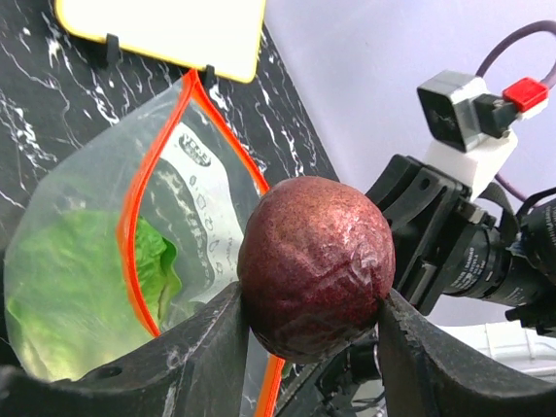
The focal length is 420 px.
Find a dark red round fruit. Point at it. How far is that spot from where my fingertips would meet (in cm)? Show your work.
Where the fingertips would meet: at (313, 290), depth ~ 14.9 cm
Dark red round fruit: at (316, 257), depth ~ 11.6 cm
Forward = object depth - fingertip depth = 11.6 - 14.9 = -3.3 cm
Right of the fingertips ~ 0.1 cm
Down from the fingertips ~ -1.3 cm
Distance = sqrt(forward**2 + right**2 + down**2) = sqrt((-3.3)**2 + 0.1**2 + (-1.3)**2) = 3.5 cm
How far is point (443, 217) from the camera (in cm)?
24.7
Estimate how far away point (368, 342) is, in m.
0.672
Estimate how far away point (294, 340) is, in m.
0.122
